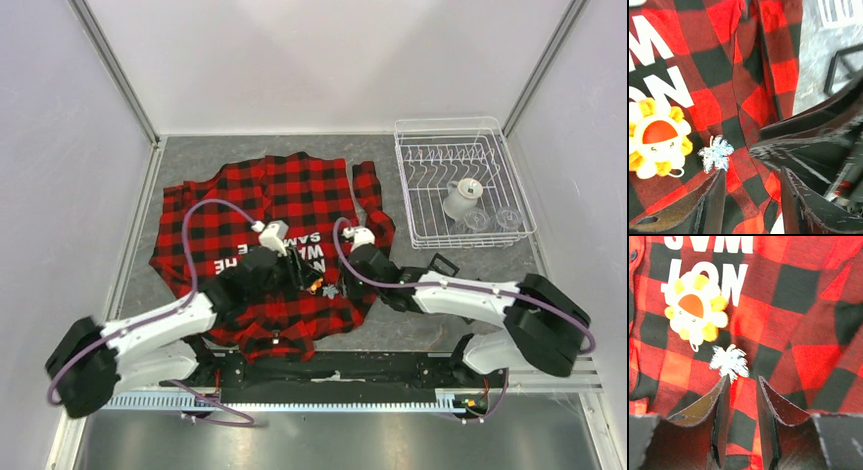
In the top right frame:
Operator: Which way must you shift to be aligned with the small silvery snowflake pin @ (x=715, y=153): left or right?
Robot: left
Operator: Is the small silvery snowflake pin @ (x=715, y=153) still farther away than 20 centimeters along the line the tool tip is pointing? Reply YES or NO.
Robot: NO
